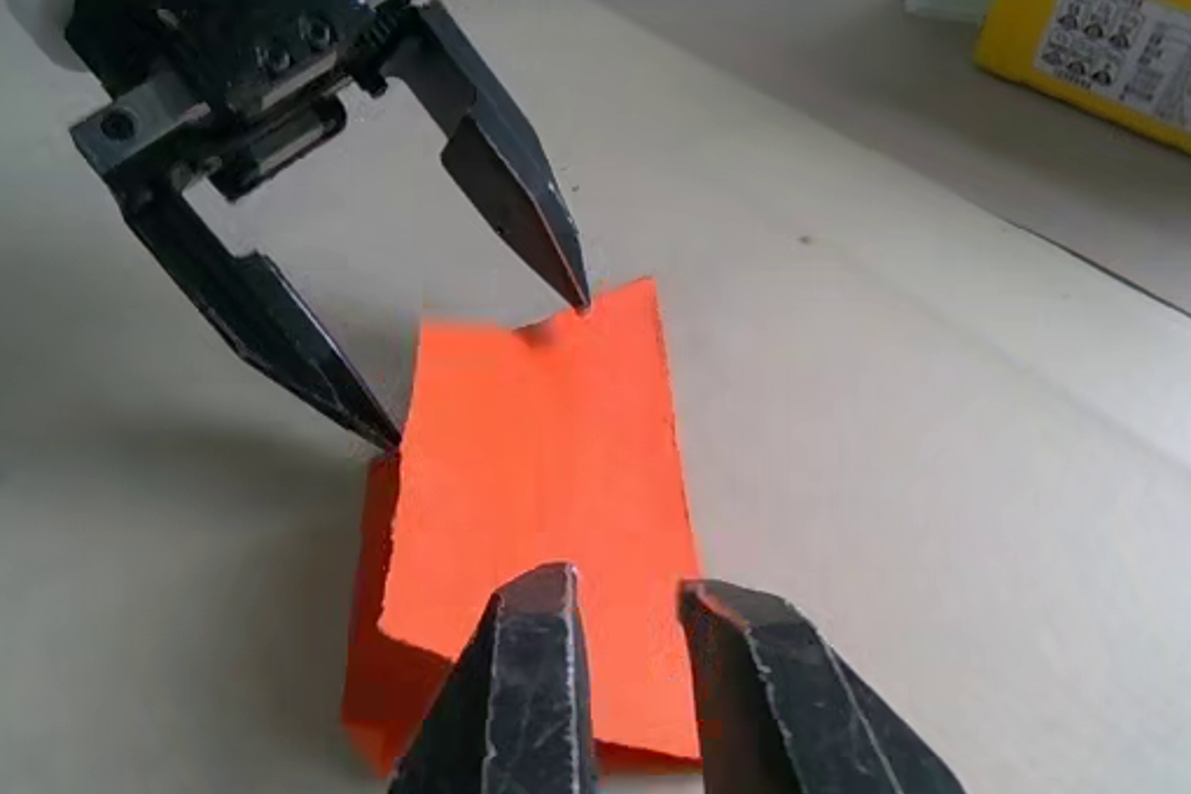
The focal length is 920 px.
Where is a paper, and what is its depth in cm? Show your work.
Position in the image: (538, 449)
Edges: (364, 529), (688, 520)
Apparent span = √((688 − 364)² + (529 − 520)²) = 324 px
Physical span ≈ 7.1 cm
Depth = focal length × physical span ÷ apparent span = 920 × 7.1 ÷ 324 = 20.2 cm
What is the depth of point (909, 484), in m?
0.213
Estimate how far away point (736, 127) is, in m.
0.316
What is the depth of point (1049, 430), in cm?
22.5
